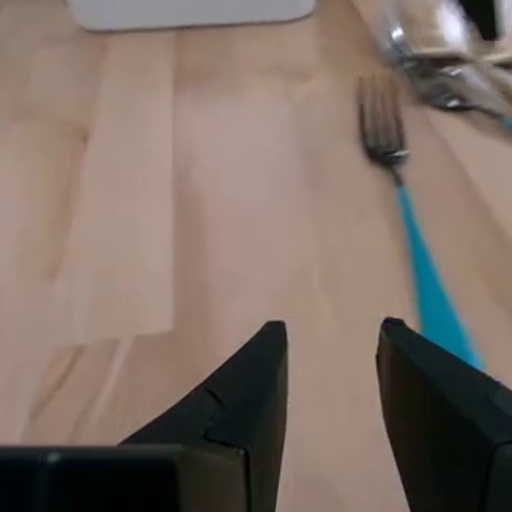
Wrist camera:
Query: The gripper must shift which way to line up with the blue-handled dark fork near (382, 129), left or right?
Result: Right, no doubt.
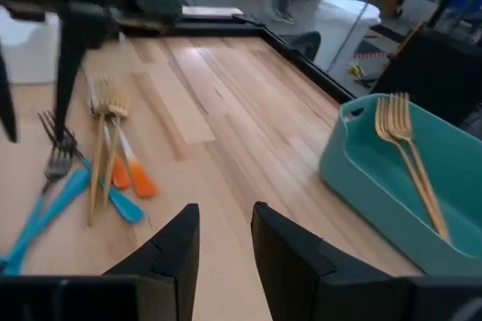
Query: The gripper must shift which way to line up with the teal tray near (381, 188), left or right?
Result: Right, no doubt.
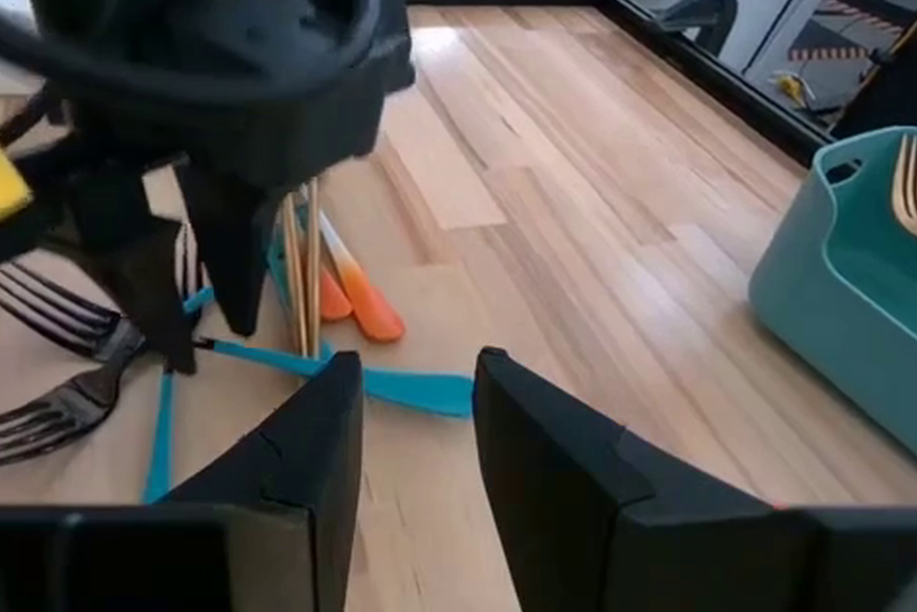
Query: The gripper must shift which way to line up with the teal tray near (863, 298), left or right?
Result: Right, no doubt.
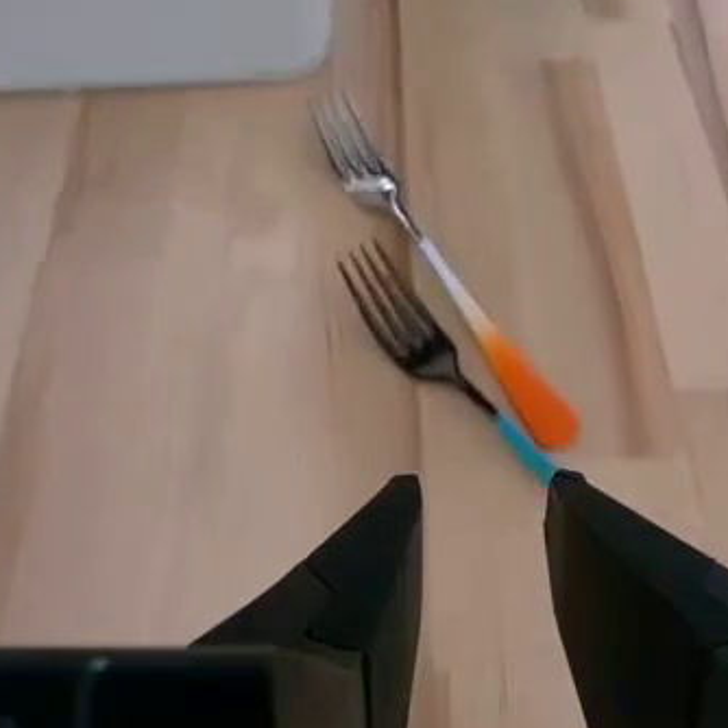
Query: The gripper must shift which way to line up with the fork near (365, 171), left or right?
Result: Left, no doubt.
